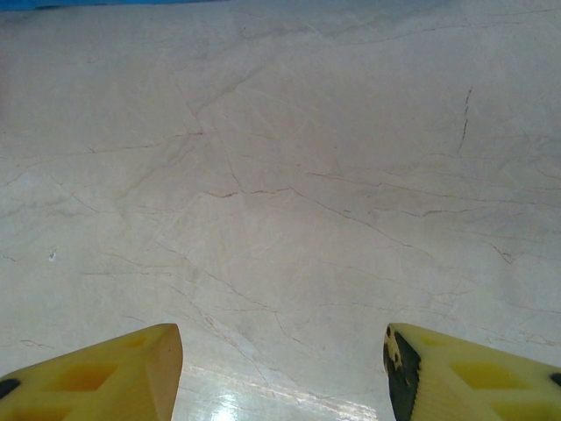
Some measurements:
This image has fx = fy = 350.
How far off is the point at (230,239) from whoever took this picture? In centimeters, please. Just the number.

25.0

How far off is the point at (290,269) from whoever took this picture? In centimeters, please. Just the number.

23.9

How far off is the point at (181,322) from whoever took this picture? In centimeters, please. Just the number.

25.1

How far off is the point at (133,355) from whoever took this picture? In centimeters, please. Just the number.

7.2

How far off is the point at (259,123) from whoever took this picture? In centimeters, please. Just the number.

25.5

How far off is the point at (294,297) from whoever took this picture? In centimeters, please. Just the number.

23.6

